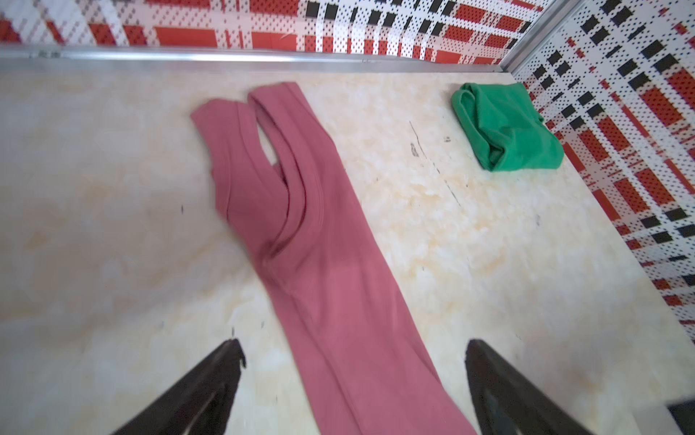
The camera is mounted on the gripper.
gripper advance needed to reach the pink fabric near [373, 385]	0.076 metres.
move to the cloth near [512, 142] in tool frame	Right 0.255 metres, then up 0.012 metres, then forward 0.321 metres.
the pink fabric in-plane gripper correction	Right 0.022 metres, then down 0.148 metres.
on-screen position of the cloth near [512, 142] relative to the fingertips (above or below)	Above.
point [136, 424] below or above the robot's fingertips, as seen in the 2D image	Below.
